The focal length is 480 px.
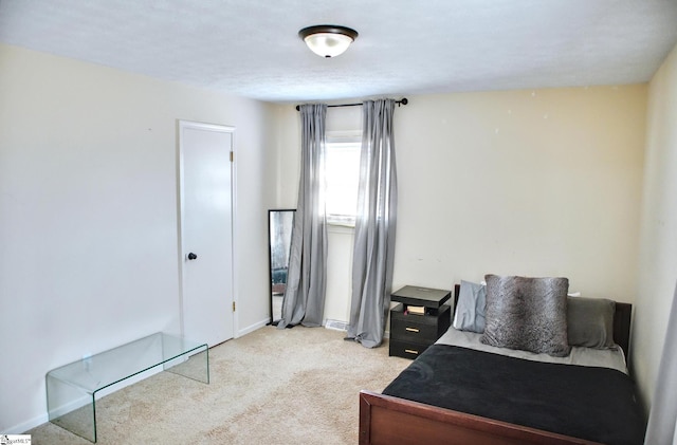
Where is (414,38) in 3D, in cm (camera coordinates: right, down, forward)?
(41, -101, 261)

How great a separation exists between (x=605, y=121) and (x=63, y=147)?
4.06 m

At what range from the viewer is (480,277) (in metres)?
4.35

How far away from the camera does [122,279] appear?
12.0 feet

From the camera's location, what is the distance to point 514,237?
4.19m

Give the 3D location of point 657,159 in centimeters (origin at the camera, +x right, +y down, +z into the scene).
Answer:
(210, -42, 314)

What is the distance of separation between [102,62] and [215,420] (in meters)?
2.59

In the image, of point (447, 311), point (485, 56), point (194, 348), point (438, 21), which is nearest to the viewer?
point (438, 21)

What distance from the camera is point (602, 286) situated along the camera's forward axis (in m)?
3.90

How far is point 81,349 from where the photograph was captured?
134 inches

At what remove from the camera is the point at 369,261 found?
184 inches

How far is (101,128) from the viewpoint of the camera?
11.3 ft

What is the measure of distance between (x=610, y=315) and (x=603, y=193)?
1000mm

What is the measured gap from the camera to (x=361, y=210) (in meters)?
4.73

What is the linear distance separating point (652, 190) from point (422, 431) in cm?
231

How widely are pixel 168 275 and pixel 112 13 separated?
7.57 ft

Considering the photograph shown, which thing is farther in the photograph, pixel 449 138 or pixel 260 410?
pixel 449 138

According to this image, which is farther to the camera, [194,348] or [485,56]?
[194,348]

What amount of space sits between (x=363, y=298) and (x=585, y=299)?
1972mm

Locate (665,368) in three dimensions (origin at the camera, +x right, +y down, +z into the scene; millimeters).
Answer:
(1155, 515, 1683)

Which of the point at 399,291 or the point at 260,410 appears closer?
the point at 260,410

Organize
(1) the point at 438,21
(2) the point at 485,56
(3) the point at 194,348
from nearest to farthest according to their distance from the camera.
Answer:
(1) the point at 438,21
(2) the point at 485,56
(3) the point at 194,348

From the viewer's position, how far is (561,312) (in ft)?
11.1
